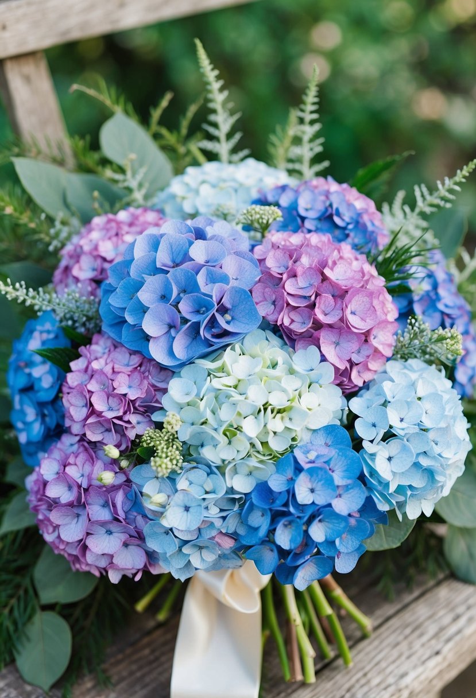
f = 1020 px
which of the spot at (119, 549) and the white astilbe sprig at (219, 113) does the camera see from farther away The more distant is the white astilbe sprig at (219, 113).
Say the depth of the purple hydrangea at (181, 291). Approximately 851 millimeters.
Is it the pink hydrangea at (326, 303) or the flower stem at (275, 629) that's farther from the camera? The flower stem sits farther back.
